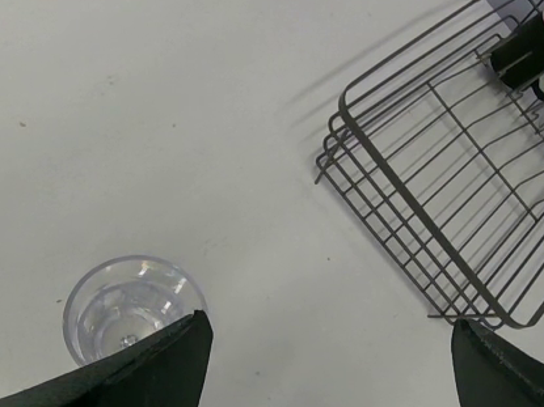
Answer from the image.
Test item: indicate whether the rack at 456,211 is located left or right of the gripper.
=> Right
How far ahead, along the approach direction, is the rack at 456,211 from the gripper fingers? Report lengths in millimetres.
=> About 331mm
